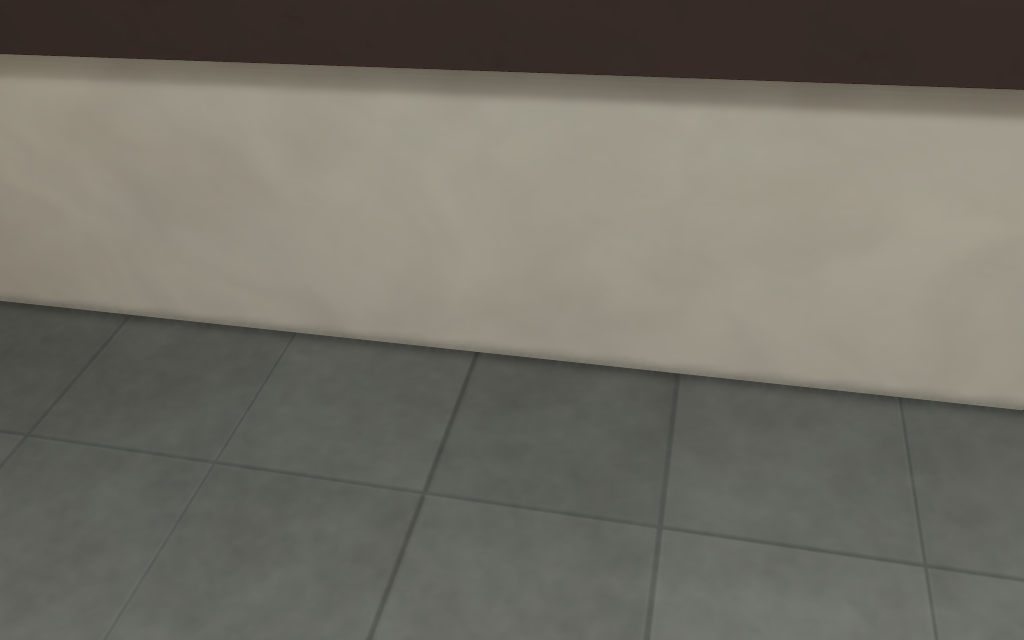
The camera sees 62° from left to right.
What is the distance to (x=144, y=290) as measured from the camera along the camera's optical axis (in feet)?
7.552

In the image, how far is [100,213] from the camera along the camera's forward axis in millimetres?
2151

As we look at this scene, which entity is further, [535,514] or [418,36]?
[535,514]

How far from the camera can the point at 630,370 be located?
2083 millimetres

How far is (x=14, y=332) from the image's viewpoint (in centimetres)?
235.7

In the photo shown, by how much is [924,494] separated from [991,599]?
0.243m

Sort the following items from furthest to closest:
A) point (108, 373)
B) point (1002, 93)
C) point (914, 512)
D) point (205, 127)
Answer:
1. point (108, 373)
2. point (205, 127)
3. point (914, 512)
4. point (1002, 93)

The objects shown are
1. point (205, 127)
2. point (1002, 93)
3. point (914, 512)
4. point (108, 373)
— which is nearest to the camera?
point (1002, 93)

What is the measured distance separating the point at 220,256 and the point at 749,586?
4.775ft

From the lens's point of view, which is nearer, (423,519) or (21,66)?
(423,519)

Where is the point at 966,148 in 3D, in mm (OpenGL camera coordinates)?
(821, 310, -1549)

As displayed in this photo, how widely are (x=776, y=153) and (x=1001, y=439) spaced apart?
822mm

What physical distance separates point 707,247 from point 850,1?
1.956 feet

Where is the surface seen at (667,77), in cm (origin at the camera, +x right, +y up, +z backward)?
(28.8, 44.9, -158.9)

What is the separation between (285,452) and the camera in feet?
6.415

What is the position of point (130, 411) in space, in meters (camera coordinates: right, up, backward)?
(-0.930, -0.223, -2.091)

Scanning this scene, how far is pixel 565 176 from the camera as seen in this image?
69.94 inches

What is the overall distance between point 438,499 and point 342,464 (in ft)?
0.813

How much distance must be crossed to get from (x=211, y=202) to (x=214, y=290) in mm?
289

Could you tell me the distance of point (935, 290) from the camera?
175.5 cm

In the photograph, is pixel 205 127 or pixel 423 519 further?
pixel 205 127

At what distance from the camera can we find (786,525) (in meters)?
1.717

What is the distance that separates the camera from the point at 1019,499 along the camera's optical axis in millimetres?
1727
